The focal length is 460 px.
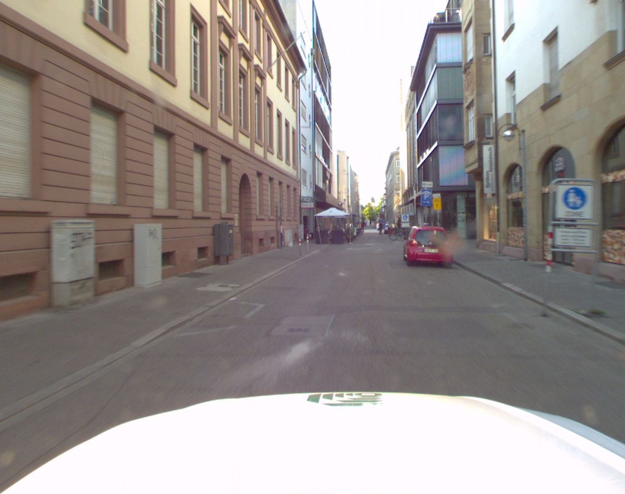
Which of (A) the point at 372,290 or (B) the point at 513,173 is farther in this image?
(B) the point at 513,173

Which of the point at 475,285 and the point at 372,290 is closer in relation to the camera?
the point at 372,290

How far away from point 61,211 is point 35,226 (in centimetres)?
71

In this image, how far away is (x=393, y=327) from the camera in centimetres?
697

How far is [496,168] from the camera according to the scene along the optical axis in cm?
1995

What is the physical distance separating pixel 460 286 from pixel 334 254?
1327 cm

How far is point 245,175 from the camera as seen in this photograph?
68.3 feet

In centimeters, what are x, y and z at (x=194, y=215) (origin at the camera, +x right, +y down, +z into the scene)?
(-368, -102, 1468)

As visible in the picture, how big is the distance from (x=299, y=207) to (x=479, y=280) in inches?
948

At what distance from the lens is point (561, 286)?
10.2 m

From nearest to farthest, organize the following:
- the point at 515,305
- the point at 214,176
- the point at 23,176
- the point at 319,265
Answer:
the point at 23,176, the point at 515,305, the point at 214,176, the point at 319,265

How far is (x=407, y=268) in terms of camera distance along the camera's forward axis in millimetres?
15737

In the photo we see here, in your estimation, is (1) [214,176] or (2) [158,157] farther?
(1) [214,176]

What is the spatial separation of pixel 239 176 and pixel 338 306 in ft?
40.3

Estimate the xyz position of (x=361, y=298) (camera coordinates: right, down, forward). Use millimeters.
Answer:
(1051, 1056, 9596)

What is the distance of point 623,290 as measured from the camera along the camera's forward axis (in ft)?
30.0

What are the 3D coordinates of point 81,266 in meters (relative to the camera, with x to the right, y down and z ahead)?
(-4.17, 0.34, 8.62)

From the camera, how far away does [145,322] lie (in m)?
7.61

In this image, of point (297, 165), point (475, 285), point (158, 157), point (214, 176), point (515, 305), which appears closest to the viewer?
point (515, 305)

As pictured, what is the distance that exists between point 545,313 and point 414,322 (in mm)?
2437

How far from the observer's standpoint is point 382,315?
7.87 meters

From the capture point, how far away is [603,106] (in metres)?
10.6

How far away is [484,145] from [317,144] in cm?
2782
